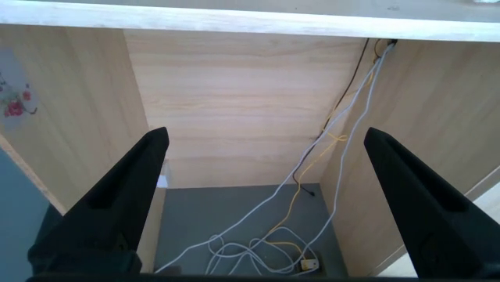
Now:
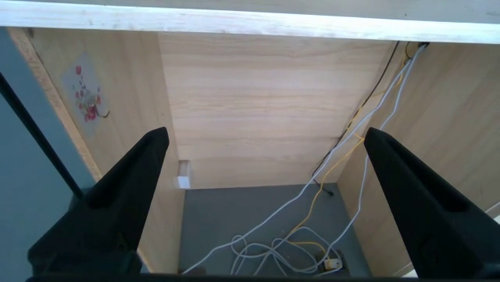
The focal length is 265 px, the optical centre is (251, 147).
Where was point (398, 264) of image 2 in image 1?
[372, 264]
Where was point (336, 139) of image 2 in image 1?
[314, 138]
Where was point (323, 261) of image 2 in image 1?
[300, 261]
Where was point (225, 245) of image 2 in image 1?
[201, 244]
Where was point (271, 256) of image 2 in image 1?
[247, 256]
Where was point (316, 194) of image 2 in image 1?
[294, 194]
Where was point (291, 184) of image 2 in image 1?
[271, 184]
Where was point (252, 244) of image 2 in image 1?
[229, 244]
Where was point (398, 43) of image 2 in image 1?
[367, 41]
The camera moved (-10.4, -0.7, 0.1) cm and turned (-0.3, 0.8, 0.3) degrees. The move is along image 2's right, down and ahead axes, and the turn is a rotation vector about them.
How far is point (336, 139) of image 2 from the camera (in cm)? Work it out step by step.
Match in image 1: (314, 138)
Lens distortion: small
Without the rotation = (314, 138) rotated by (0.3, -0.8, -0.3) degrees = (310, 136)
Parallax in x = 310 - 336 = -26 px
Pixels from centre = 310 - 251 = 59 px
Depth = (focal length * move right - pixels from centre * move ahead) / parallax = (265 * (-10.4) - 59 * 0.1) / (-26) = (-2756 - 5.9) / (-26) = -2761.9 / (-26) = 106.2 cm
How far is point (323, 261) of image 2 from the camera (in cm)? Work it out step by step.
Match in image 1: (300, 261)
Lens distortion: small
Without the rotation = (300, 261) rotated by (0.3, -0.8, -0.3) degrees = (297, 259)
Parallax in x = 297 - 323 = -26 px
Pixels from centre = 297 - 251 = 46 px
Depth = (focal length * move right - pixels from centre * move ahead) / parallax = (265 * (-10.4) - 46 * 0.1) / (-26) = (-2756 - 4.6) / (-26) = -2760.6 / (-26) = 106.2 cm
